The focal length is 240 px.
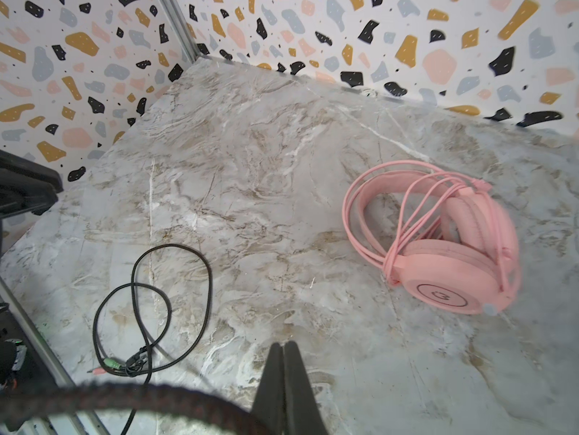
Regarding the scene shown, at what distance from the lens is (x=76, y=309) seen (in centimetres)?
42.7

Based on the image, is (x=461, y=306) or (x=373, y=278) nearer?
(x=461, y=306)

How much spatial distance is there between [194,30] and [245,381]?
2.799 ft

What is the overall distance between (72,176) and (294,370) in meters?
0.82

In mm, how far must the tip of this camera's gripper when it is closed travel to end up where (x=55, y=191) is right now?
166

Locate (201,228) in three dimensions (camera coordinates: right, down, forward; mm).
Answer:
(-168, 19, 458)

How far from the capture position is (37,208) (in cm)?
14.8

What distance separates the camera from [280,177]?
1.574ft

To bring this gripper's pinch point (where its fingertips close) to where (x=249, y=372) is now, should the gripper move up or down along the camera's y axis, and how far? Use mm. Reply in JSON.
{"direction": "down", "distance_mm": 151}

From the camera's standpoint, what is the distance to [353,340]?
0.33 meters

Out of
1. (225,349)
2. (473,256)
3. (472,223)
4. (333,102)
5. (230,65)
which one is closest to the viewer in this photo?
(473,256)

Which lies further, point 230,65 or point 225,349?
point 230,65

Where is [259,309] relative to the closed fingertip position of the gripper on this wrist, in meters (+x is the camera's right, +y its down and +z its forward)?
(-0.043, 0.082, 0.277)

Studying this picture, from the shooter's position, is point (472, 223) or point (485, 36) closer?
point (472, 223)

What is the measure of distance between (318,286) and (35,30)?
749 mm

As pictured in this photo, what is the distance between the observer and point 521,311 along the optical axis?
0.32 metres

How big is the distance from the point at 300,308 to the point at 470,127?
0.43m

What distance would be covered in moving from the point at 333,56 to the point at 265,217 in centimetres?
38.8

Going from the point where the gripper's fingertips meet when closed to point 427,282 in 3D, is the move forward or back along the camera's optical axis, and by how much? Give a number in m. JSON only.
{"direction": "forward", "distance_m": 0.187}

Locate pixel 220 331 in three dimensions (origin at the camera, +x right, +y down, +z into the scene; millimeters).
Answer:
(-104, 161, 367)

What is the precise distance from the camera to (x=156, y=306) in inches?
15.90

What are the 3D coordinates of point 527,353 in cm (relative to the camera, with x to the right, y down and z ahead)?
(28.2, 15.0, 29.7)

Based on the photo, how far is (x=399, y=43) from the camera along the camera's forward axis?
465 mm

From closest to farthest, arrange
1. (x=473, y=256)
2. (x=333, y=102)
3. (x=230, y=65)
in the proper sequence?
(x=473, y=256)
(x=333, y=102)
(x=230, y=65)

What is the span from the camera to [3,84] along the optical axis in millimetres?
483

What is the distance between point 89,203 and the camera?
54.1 centimetres

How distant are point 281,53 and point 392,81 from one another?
11.19 inches
